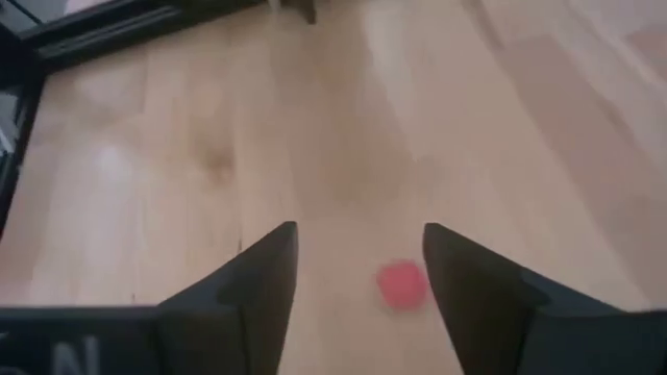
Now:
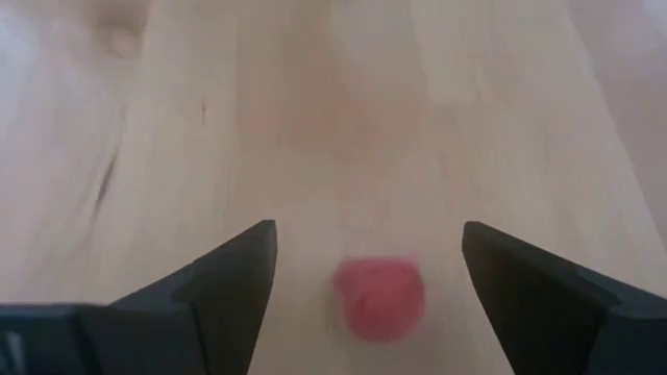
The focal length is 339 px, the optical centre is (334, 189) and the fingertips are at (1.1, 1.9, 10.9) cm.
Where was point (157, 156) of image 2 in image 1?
[262, 227]
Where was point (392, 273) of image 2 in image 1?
[403, 269]
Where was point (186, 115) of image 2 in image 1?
[271, 201]
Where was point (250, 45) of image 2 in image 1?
[297, 149]
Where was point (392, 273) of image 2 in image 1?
[403, 269]
